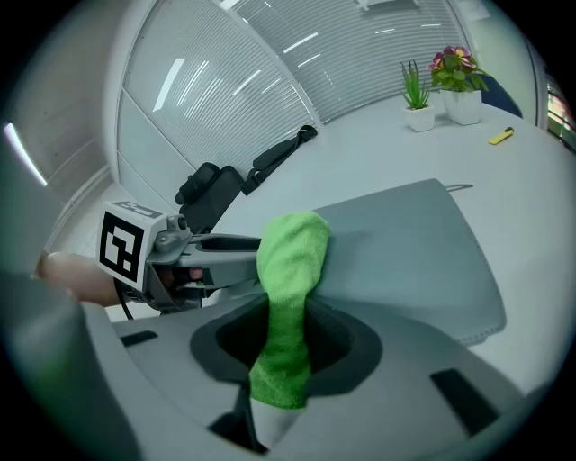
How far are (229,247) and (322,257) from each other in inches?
5.45

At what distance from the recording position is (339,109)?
22.37 inches

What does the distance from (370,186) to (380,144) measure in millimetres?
142

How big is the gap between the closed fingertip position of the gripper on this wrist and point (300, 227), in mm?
56

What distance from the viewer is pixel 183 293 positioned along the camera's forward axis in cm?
12.0

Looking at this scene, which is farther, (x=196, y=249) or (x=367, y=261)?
(x=196, y=249)

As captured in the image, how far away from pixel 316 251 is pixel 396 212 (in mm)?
83

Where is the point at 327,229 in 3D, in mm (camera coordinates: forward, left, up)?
(123, -37, -1)

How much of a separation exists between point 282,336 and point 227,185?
1070mm

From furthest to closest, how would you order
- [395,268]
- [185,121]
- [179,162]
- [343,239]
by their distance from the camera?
1. [179,162]
2. [185,121]
3. [343,239]
4. [395,268]

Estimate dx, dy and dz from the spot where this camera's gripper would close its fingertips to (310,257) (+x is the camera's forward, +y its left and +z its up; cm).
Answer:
(0.1, -2.5, 2.8)

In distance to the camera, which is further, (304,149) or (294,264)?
(304,149)

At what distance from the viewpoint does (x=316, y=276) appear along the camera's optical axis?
10.8 centimetres

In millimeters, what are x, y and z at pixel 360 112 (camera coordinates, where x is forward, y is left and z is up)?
(463, -334, 524)

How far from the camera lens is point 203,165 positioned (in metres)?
0.894

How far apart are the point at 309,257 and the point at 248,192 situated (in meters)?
0.453

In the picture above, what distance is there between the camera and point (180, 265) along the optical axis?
101 mm

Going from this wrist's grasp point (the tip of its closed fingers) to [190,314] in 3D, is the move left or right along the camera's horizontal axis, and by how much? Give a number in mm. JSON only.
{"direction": "left", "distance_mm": 40}

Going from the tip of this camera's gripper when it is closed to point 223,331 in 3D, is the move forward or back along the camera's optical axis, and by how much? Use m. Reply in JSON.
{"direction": "back", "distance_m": 0.057}

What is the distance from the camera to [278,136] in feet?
2.476

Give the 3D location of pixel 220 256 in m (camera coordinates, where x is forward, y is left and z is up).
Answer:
(0.124, 0.065, -0.028)

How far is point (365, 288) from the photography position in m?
0.084

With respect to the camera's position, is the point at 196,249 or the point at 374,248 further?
the point at 196,249

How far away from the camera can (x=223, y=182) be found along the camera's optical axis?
0.962 metres

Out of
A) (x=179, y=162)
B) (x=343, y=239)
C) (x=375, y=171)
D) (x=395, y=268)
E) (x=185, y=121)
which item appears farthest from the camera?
(x=179, y=162)

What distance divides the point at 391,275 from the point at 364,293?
0.076 feet

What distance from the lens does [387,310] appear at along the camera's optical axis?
6.6cm
